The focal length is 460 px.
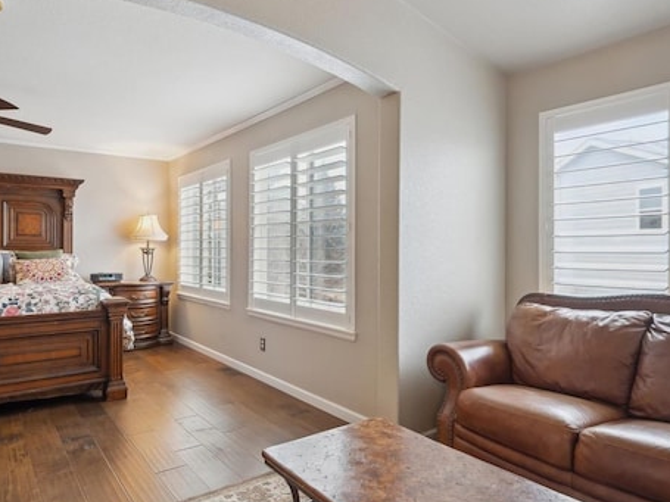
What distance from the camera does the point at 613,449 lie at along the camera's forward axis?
193 cm

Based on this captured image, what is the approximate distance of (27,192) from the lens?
5196 mm

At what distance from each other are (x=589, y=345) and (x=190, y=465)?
7.53ft

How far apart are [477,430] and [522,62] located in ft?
7.92

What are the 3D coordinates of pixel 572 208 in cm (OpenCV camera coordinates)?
(152, -28, 309)

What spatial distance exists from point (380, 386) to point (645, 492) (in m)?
1.33

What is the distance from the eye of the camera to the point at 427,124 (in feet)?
9.31

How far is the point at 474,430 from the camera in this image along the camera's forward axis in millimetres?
2421

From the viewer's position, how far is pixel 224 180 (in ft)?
16.2

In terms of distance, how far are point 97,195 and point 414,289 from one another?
186 inches

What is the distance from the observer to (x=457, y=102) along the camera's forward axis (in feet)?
10.00

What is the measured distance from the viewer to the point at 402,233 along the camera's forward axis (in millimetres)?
2707

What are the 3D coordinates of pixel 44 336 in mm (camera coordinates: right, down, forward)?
(-2279, 670, 3453)

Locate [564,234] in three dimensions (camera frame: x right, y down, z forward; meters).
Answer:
(1.49, -0.11, 3.12)

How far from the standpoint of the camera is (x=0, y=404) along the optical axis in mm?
3493

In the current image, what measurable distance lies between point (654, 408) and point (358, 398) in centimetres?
171

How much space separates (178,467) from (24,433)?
4.12 ft

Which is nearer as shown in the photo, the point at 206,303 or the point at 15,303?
the point at 15,303

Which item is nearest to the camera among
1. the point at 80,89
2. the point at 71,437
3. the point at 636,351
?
the point at 636,351

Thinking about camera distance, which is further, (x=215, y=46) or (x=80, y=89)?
(x=80, y=89)

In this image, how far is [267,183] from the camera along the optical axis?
421 cm

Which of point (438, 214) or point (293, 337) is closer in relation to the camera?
point (438, 214)

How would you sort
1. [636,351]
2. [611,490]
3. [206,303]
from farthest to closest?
1. [206,303]
2. [636,351]
3. [611,490]
